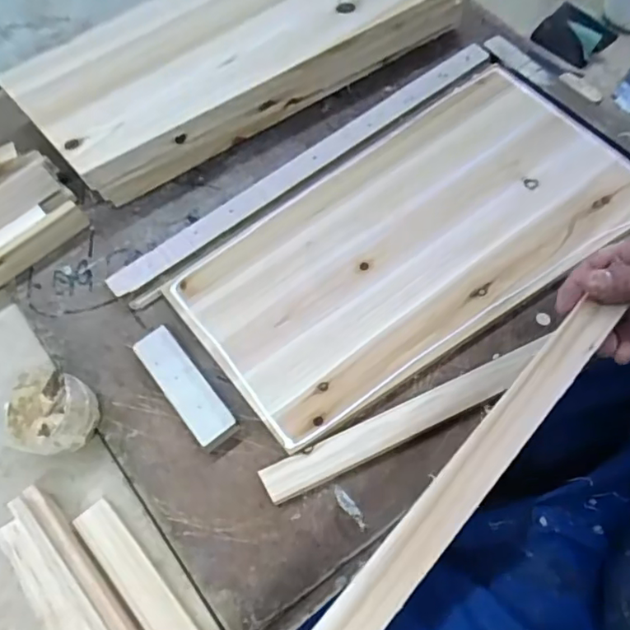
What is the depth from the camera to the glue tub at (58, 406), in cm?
45.1
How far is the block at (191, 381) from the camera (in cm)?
46.0
